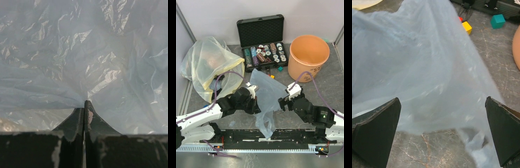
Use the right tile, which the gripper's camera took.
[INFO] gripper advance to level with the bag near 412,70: 5.3 in.
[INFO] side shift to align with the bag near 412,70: Left 2.5 in.
